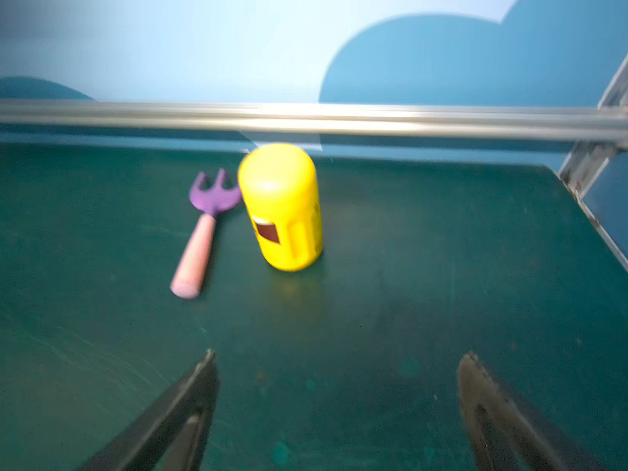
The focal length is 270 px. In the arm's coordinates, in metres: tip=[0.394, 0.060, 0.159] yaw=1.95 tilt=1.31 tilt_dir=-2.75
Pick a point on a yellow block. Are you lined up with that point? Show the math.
Yellow block: at (276, 171)
Going straight down, the gripper lands at: (341, 468)
Offset right in the image ≈ -0.057 m
Offset up in the image ≈ 0.185 m
Image right, in the arm's axes = (cos(yaw), sin(yaw)) = (cos(1.95), sin(1.95)) = (-0.370, 0.929)
Image up, in the arm's axes = (-sin(yaw), cos(yaw)) = (-0.929, -0.370)
Move = offset right × image right + offset up × image up = -0.057 × (-0.370, 0.929) + 0.185 × (-0.929, -0.370) = (-0.151, -0.121) m
Goal = tip + move = (0.394, 0.060) + (-0.151, -0.121) = (0.243, -0.061) m
Length of the move = √((-0.151)² + (-0.121)²) = 0.193 m
Lined up (within 0.02 m)? 0.193 ≥ 0.02, so no
